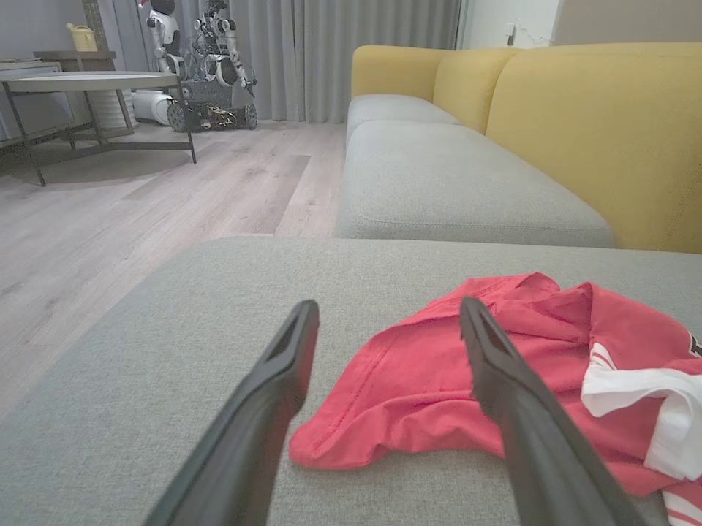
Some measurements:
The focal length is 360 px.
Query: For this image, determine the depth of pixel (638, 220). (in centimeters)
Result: Approximately 66.6 cm.
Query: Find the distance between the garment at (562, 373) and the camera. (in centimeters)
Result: I'd estimate 24.8 cm.
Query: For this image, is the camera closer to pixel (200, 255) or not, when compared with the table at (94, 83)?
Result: yes
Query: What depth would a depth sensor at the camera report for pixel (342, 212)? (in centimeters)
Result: 76.3 cm from the camera.
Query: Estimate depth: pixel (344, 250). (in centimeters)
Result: Close to 47.4 cm.
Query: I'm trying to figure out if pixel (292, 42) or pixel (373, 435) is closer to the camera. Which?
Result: That would be pixel (373, 435).
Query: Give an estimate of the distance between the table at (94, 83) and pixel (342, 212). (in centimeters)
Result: Estimated: 163.7 cm.
